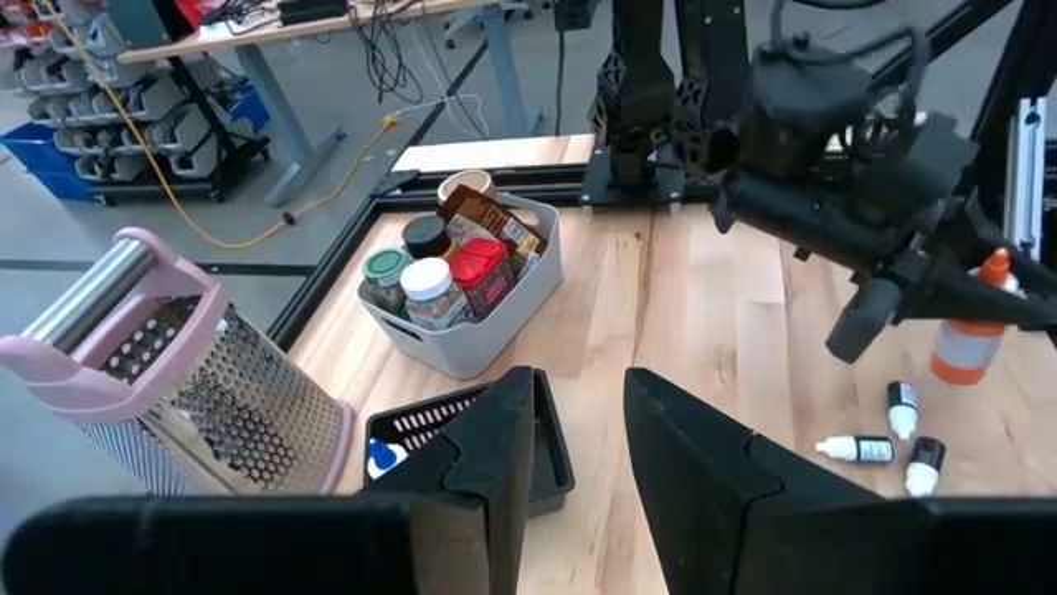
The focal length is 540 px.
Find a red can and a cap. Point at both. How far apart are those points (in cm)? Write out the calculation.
Red can: pixel (483, 273), depth ≈ 51.1 cm
Cap: pixel (426, 240), depth ≈ 51.2 cm
Difference across the image ≈ 6.3 cm
Depth difference = 51.2 - 51.1 = 0.1 cm
Distance = √(difference across the image² + depth difference²) = √(6.3² + 0.1²) = 6.3 cm
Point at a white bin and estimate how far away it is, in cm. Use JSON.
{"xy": [456, 349], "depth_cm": 49.5}
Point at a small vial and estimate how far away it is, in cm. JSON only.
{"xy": [861, 448], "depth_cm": 38.7}
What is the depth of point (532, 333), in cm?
55.6
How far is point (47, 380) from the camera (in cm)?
30.8
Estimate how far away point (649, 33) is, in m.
0.519
